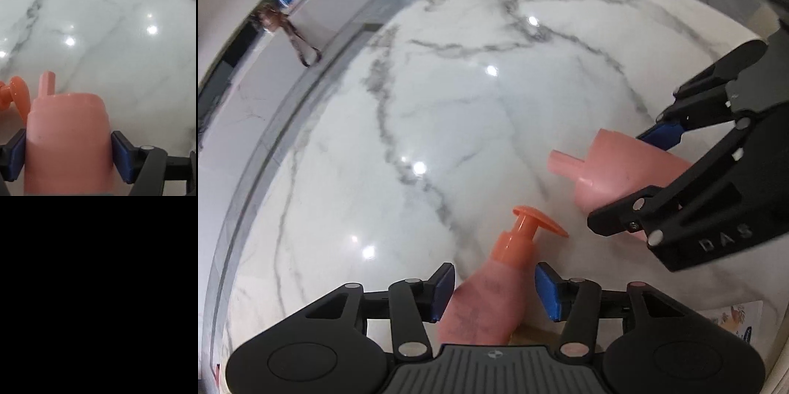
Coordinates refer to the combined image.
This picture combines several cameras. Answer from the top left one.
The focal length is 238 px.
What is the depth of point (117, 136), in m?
0.12
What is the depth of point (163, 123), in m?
0.15
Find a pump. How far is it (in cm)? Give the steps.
Pixel: (68, 135)
Edges: (26, 133), (110, 134)
Size in pixels = √((110 - 26)² + (134 - 133)²) = 84 px
Real size ≈ 4.2 cm
Depth = focal length × real size / size in pixels = 238 × 4.2 / 84 = 11.9 cm
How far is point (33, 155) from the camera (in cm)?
11.1
